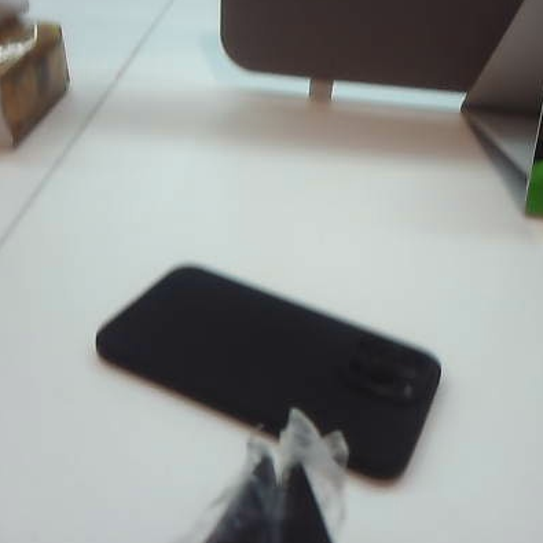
### How far ahead along the tool axis is the black phone at column 255, row 356 from the TCP? No need to be exact. Tell me briefly.
The black phone at column 255, row 356: 0.17 m.

### Which way should I jog the tool to line it up with the black phone at column 255, row 356, left or right? Tell me briefly.
Left, I think.

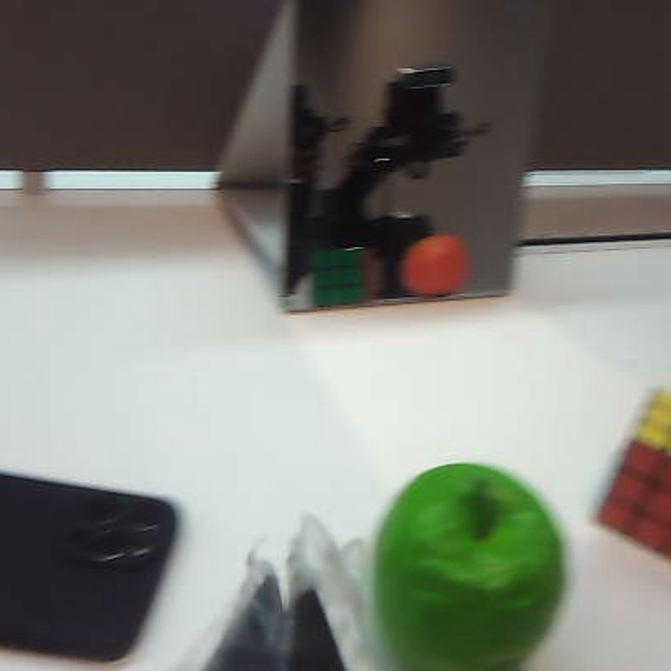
### How far ahead along the tool axis is the green apple from the TCP? No need to be exact. Tell me briefly.
The green apple: 0.14 m.

### Which way should I jog the tool to line it up with the green apple, left or right? Tell me briefly.
Right, I think.

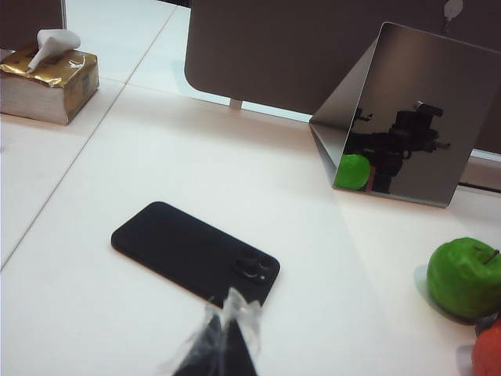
### How far ahead along the tool axis is the green apple at column 463, row 274 from the TCP? No need to be exact. Tell me briefly.
The green apple at column 463, row 274: 0.21 m.

### Which way should I jog the tool to line it up with the black phone at column 190, row 252, left or right? Tell me briefly.
Left, I think.

